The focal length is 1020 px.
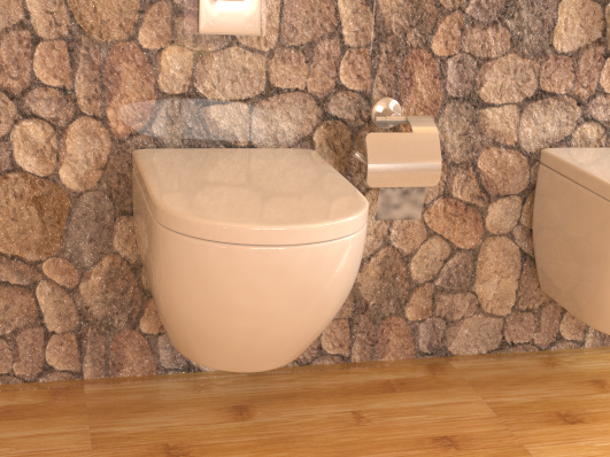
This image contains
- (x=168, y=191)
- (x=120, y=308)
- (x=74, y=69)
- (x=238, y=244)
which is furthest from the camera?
(x=120, y=308)

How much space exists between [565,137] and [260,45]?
716 mm

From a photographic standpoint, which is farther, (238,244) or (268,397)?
(268,397)

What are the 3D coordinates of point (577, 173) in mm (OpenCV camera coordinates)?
(556, -111, 2082)

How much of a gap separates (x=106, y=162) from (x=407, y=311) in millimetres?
746

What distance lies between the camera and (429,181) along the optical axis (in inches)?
79.8

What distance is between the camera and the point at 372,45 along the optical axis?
207 centimetres

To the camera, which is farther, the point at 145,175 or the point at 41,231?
the point at 41,231

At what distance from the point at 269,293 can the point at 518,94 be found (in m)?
0.84

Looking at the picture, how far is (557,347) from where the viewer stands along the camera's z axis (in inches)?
95.2

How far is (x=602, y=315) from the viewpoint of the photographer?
2076 mm

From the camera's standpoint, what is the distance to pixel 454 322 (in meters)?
2.32

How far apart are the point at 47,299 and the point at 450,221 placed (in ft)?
2.86

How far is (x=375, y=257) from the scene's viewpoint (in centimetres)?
222

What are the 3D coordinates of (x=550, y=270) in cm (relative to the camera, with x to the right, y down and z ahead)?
(54, 9, 224)

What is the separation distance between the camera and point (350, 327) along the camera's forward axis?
7.41 feet

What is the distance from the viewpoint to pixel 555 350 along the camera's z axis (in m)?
2.42

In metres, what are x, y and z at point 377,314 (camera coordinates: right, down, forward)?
(0.16, 0.19, 2.27)

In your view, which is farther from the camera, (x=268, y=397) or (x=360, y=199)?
(x=268, y=397)

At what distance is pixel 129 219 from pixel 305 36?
0.50m

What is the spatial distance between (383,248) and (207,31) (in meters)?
0.60

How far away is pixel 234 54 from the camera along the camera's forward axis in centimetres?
201

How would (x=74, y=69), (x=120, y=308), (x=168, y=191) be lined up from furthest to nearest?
(x=120, y=308) > (x=74, y=69) > (x=168, y=191)
